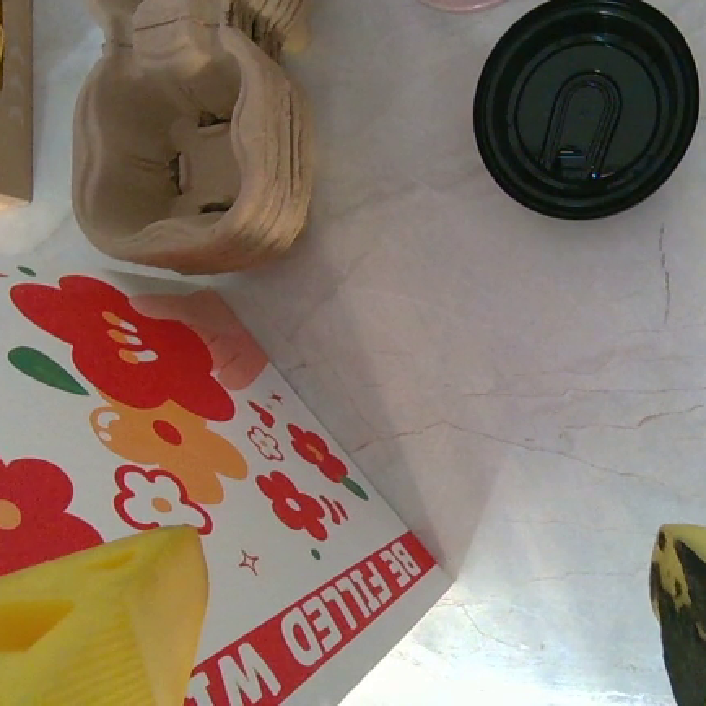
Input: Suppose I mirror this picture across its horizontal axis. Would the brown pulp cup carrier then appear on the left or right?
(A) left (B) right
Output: A
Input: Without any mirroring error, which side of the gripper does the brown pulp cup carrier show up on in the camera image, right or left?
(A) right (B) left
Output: B
